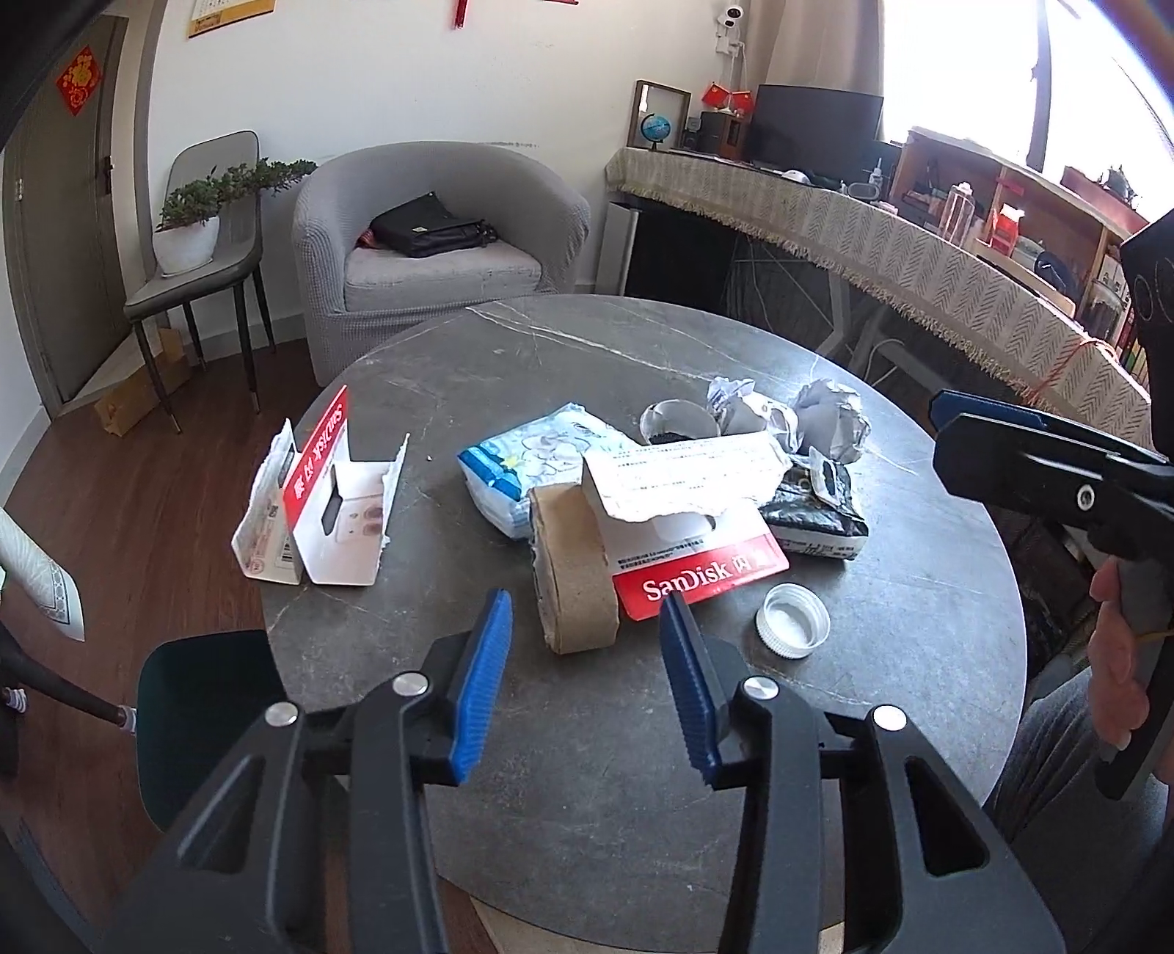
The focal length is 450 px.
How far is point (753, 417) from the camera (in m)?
0.22
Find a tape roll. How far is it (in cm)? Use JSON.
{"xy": [572, 581], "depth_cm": 13.3}
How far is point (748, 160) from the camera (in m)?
1.33
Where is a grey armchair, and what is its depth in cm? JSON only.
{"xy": [360, 296], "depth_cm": 84.0}
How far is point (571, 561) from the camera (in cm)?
13.6
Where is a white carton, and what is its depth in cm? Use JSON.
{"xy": [320, 508], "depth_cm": 15.9}
